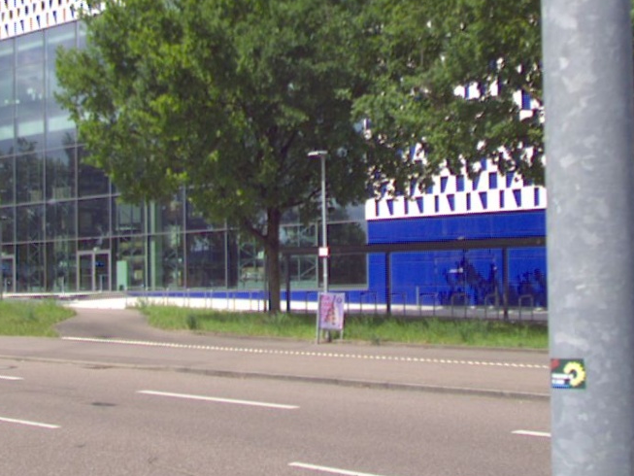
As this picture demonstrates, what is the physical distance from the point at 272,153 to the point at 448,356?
31.0 feet

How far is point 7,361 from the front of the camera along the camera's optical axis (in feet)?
71.7

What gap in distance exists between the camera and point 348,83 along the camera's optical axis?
88.2 feet

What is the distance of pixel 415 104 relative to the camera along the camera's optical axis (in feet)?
88.2

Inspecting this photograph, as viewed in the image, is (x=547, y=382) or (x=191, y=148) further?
(x=191, y=148)

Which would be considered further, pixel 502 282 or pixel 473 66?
pixel 502 282

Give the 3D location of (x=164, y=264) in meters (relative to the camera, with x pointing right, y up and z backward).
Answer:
(-11.57, -1.93, -72.08)

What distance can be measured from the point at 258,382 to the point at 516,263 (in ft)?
79.3

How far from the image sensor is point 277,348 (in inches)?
915

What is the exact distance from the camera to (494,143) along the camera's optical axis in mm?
22655

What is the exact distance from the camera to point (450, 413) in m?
12.7

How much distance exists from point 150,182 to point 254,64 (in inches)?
241

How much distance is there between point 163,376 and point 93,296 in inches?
1407

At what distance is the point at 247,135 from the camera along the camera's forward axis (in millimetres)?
26683

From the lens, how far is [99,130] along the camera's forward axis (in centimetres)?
2986

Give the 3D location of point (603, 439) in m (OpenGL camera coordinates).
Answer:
(2.92, -2.03, -10.28)

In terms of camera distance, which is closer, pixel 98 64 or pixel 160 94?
pixel 160 94

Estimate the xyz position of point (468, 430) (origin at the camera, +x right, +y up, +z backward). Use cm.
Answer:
(164, -206, -1078)

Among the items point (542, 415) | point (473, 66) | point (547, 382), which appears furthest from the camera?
point (473, 66)

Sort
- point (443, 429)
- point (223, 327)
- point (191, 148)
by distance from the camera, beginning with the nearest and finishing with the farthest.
point (443, 429) → point (191, 148) → point (223, 327)

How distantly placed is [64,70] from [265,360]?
50.0ft

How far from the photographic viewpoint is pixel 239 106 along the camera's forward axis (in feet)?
97.4

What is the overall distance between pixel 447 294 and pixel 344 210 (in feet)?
44.8
